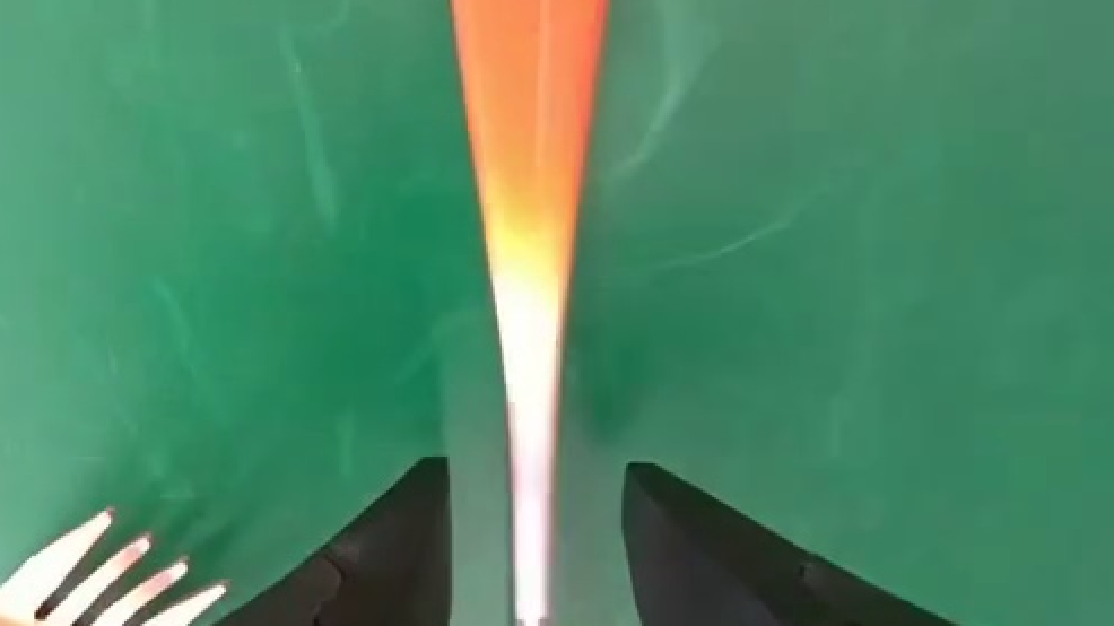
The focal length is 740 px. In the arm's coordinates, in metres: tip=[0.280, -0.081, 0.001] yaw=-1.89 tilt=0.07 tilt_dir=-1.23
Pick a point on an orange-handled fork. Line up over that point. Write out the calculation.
Orange-handled fork: at (523, 337)
Spot straight below the gripper: (536, 471)
Error right in the picture ~ -0.003 m
Error up in the picture ~ 0.022 m
Picture right, in the arm's axes = (cos(yaw), sin(yaw)) = (cos(-1.89), sin(-1.89)) = (-0.314, -0.949)
Picture up, in the arm's axes = (-sin(yaw), cos(yaw)) = (0.949, -0.314)
Move = error right * picture right + error up * picture up = -0.003 * (-0.314, -0.949) + 0.022 * (0.949, -0.314) = (0.022, -0.004) m
Goal = tip + move = (0.280, -0.081) + (0.022, -0.004) = (0.302, -0.085) m
Distance to move = sqrt(0.022**2 + (-0.004)**2) = 0.022 m
Already lined up (within 0.02 m)? 0.022 >= 0.02, so no
